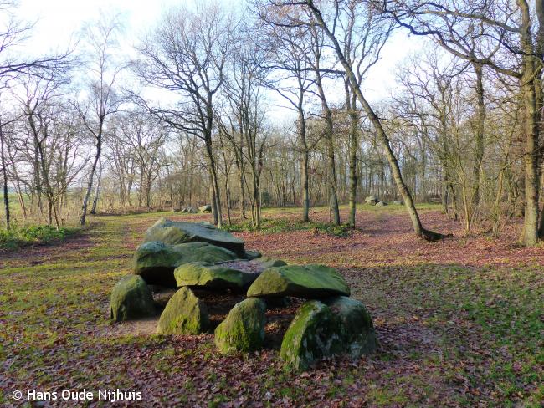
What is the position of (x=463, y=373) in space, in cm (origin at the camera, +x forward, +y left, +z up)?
(466, -259, -229)

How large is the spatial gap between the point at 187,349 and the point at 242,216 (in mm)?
23781

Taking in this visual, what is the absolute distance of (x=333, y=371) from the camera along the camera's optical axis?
4891mm

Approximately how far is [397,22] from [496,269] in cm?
827

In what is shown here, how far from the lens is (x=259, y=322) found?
18.4 ft

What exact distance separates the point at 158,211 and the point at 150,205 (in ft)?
18.5

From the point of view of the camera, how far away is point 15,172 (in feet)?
80.5

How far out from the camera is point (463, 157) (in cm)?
1428

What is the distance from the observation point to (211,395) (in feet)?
14.7

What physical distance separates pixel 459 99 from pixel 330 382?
14710mm

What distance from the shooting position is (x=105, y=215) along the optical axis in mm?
41281

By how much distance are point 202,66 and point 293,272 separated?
19246mm

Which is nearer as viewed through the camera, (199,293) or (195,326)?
(195,326)

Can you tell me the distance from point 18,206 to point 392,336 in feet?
169

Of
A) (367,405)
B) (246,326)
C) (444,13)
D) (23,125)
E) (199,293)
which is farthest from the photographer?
(23,125)

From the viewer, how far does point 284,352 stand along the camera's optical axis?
17.1 feet

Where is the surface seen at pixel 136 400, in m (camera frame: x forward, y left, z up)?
(4.42, 1.75, -2.53)

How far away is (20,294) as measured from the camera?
356 inches

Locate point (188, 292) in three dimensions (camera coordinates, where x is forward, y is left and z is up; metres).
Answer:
(6.58, 1.59, -1.69)

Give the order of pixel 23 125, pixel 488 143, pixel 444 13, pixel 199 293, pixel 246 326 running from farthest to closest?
pixel 23 125 > pixel 488 143 > pixel 444 13 > pixel 199 293 > pixel 246 326

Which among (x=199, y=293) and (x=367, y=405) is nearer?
(x=367, y=405)

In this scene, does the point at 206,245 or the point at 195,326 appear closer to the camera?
the point at 195,326

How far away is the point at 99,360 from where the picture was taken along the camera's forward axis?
214 inches
